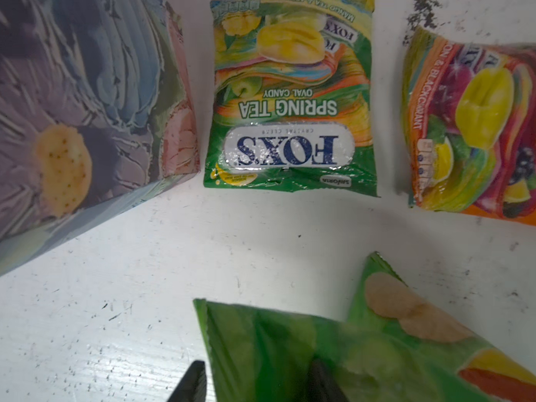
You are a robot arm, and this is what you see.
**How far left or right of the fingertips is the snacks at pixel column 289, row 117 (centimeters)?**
right by 2.2

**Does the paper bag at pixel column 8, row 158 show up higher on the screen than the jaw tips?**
Yes

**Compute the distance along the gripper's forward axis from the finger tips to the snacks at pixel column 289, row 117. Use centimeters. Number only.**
14.1

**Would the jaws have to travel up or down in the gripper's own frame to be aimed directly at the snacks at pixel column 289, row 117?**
up

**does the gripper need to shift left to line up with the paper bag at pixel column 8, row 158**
Yes

